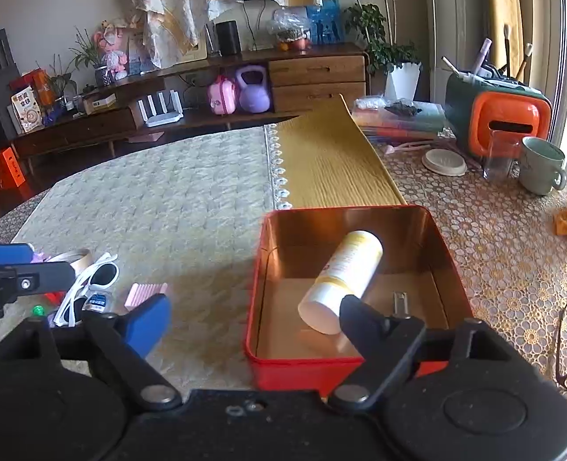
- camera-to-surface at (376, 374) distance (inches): 2.5
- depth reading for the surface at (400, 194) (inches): 18.2
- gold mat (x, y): (329, 160)
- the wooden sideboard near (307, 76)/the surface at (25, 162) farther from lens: surface at (25, 162)
